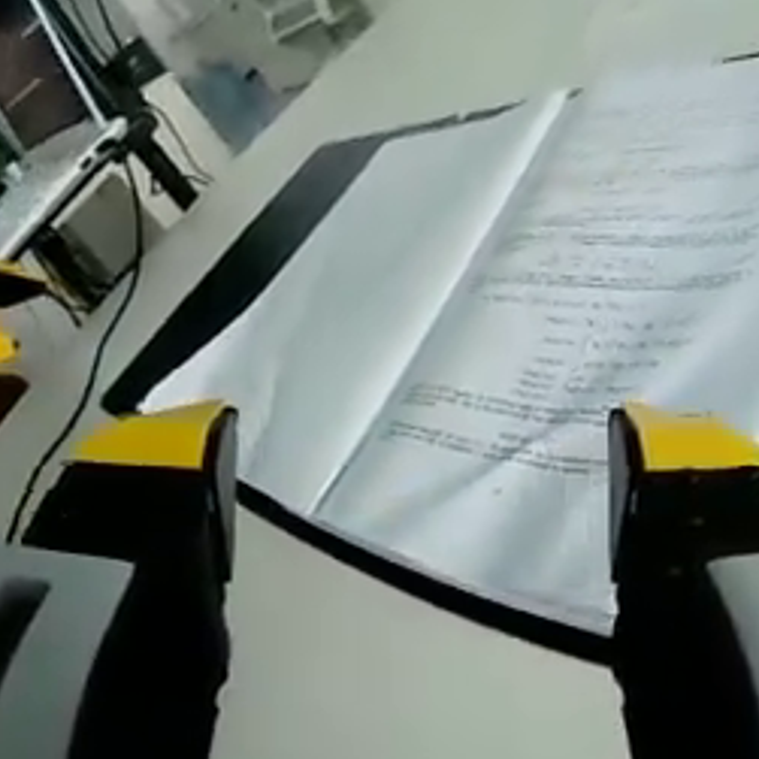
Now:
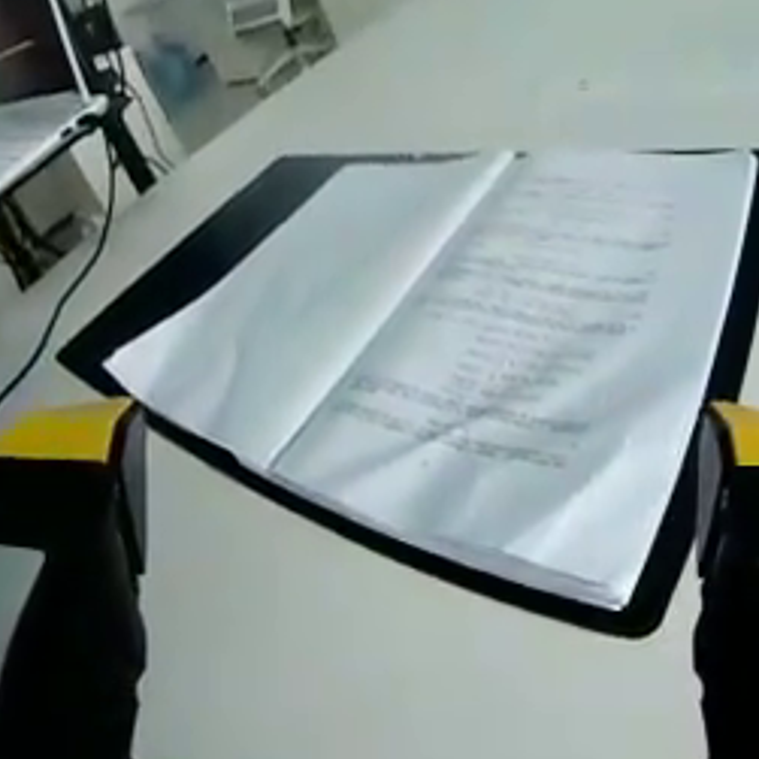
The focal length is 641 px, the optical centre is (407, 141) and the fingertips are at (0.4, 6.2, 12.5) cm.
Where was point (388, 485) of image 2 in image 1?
[456, 523]
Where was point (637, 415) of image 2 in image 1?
out of view
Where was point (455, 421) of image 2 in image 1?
[533, 432]
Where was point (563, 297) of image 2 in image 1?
[649, 249]
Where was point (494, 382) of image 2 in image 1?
[578, 373]
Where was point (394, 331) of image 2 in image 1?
[451, 325]
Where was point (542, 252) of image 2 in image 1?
[616, 198]
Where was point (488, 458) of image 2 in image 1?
[579, 476]
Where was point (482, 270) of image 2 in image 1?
[547, 233]
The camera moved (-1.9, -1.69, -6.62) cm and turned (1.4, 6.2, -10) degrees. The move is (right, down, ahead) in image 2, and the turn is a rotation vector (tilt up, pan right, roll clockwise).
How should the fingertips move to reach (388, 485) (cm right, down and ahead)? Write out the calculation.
Same point in image 1: (456, 523)
Lens distortion: noticeable, but triangulation still works here
Corrected for the turn = (456, 523) rotated by (-1.4, -6.2, 10) degrees = (317, 542)
Parallax in x = 317 - 388 = -71 px
Pixels from centre = 317 - 407 = -90 px
Depth = (focal length * move right - pixels from centre * move ahead) / parallax = (641 * (-1.9) - (-90) * (-6.62)) / (-71) = (-1217.9 - 595.8) / (-71) = -1813.7 / (-71) = 25.5 cm
Right of the camera: about -0.8 cm
Down from the camera: about 15.2 cm
From the fingertips = (right, down, depth) - fingertips = (-0.8, 15.2, 25.5) - (0.4, 6.2, 12.5) = (-1.2, 9.0, 13.0) cm
Between the fingers? no
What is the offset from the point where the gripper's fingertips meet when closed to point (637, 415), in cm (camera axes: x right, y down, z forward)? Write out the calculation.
Same point in image 1: out of view, so can't triangulate
Depth by eye: about 24.3 cm
Right of the camera: about 9.8 cm
Down from the camera: about 11.7 cm
From the fingertips = (right, down, depth) - fingertips = (9.8, 11.7, 24.3) - (0.4, 6.2, 12.5) = (9.4, 5.5, 11.8) cm
Between the fingers? no
